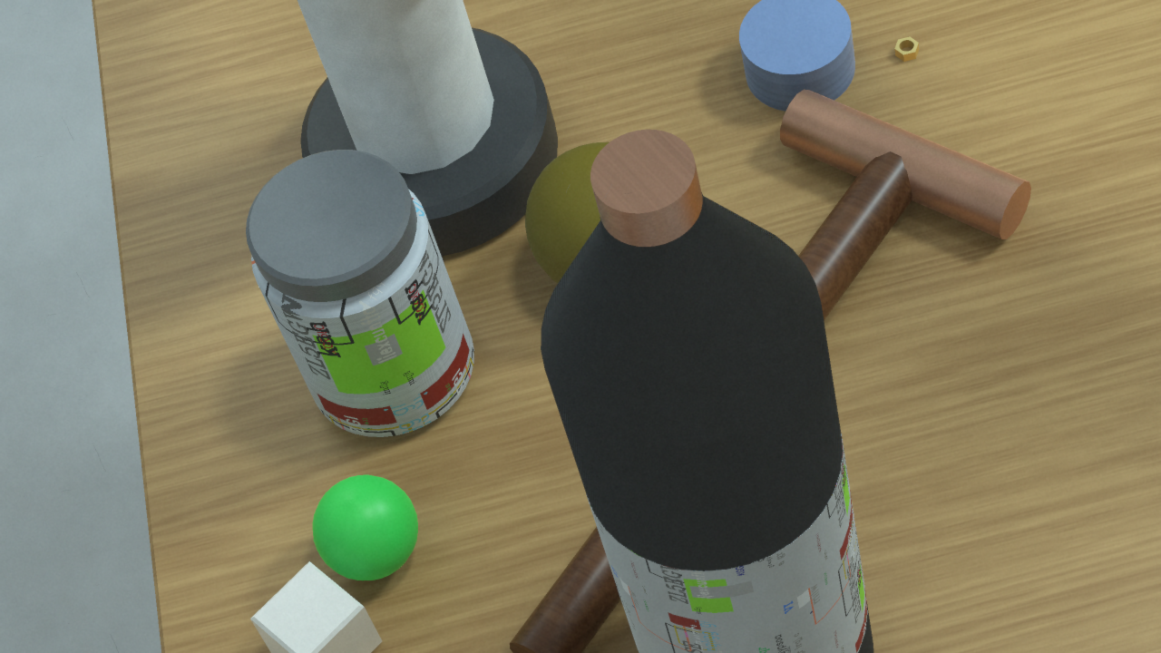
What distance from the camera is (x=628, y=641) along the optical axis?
0.94 meters

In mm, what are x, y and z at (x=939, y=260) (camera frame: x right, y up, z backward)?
(153, 28, -1015)

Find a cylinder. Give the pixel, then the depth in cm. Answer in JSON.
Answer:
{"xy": [796, 50], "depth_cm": 106.0}

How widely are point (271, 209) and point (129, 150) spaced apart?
0.696ft

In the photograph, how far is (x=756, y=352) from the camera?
2.308 feet

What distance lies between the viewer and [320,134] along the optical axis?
1069 millimetres

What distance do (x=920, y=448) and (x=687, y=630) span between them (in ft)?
0.62

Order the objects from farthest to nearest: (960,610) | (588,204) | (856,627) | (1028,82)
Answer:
1. (1028,82)
2. (588,204)
3. (960,610)
4. (856,627)

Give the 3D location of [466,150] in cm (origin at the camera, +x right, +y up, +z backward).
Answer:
(-5.0, 7.8, -104.6)

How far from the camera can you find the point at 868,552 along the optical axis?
3.092 ft

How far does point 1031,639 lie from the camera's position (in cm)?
90.9

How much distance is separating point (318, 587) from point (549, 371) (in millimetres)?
244

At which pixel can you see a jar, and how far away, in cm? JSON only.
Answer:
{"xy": [360, 292], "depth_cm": 92.8}

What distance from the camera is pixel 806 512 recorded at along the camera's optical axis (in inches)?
30.25

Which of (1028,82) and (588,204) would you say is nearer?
(588,204)

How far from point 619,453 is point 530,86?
0.37 meters

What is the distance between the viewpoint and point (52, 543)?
2.09 m

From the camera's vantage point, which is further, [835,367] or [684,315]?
[835,367]

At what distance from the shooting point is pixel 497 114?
3.469 ft
